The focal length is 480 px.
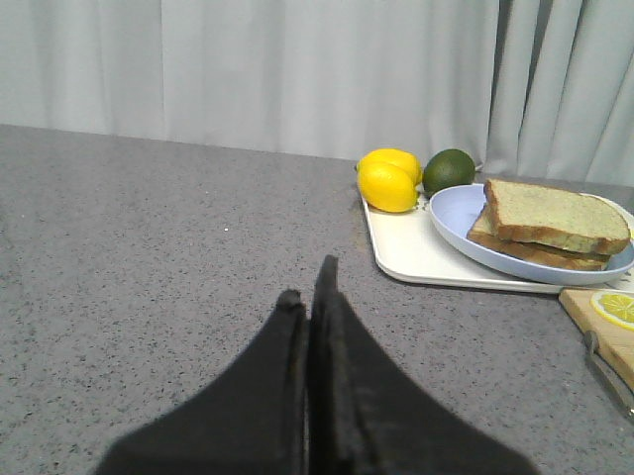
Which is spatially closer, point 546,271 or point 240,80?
point 546,271

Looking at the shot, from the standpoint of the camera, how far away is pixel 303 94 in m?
0.764

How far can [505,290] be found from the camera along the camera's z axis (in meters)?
0.493

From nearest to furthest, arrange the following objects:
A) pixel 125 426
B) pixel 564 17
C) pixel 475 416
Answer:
pixel 125 426 → pixel 475 416 → pixel 564 17

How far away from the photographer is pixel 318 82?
0.755 m

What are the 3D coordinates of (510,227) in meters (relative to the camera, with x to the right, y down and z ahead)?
(0.197, 0.012, 0.498)

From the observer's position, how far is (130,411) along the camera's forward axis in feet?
1.047

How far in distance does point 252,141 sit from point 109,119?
0.225 meters

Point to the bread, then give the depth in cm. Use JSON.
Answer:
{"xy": [558, 213], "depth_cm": 52.6}

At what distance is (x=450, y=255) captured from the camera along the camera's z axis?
0.543 meters

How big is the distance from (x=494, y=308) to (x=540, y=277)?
2.31 inches

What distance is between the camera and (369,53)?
28.87 inches

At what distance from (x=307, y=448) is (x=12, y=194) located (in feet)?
1.980

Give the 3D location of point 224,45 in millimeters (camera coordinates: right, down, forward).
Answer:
(-138, -252, 722)

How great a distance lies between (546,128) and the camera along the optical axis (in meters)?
0.791

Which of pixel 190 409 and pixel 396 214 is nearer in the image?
pixel 190 409

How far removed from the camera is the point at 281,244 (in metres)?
0.531

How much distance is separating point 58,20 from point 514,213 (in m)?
0.672
